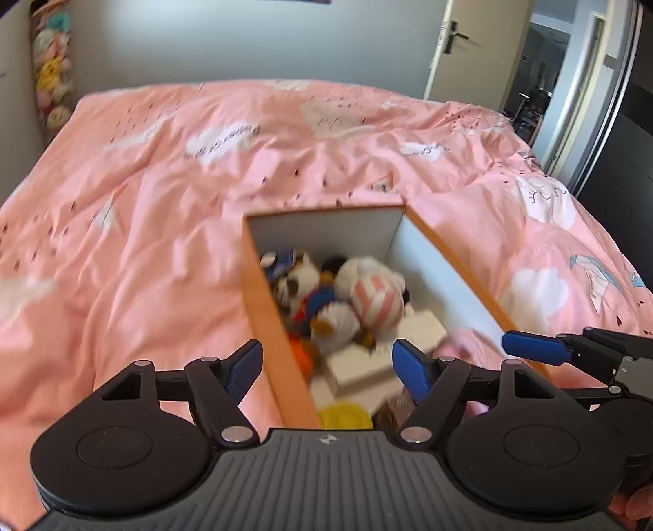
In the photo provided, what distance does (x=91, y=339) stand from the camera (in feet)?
0.851

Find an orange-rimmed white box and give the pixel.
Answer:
(261, 302)

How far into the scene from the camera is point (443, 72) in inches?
63.78

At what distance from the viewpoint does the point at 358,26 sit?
4.640 ft

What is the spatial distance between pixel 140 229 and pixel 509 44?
2556 millimetres

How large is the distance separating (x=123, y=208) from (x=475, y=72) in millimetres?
2280

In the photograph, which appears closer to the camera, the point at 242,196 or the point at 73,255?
the point at 73,255

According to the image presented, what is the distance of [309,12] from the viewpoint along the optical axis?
4.288ft

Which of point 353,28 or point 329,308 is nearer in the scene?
point 329,308

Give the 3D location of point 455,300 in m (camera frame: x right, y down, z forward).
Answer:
(0.149, 0.031, 0.333)

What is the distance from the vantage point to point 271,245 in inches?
13.52

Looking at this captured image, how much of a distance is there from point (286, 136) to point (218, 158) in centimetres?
15.9

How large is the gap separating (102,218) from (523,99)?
492.4 cm

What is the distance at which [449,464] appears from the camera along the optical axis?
1.93 inches

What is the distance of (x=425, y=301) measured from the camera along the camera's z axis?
1.263 ft

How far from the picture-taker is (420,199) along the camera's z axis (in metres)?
0.505

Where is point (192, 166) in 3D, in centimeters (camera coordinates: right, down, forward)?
(-26.3, -21.0, 53.1)

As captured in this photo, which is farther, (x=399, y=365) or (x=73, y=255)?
(x=73, y=255)

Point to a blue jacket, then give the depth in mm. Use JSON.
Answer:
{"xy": [321, 300], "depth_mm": 310}
